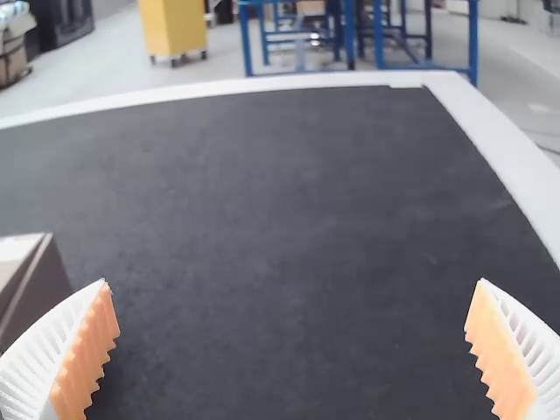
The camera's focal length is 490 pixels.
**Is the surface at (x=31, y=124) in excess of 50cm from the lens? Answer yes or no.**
Yes.

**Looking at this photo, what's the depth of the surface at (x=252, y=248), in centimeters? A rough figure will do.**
47cm.

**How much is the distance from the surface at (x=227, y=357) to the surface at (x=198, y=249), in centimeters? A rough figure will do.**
15cm.

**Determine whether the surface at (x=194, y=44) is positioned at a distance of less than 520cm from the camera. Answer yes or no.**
Yes.

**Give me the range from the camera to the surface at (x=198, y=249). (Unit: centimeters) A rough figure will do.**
47cm.

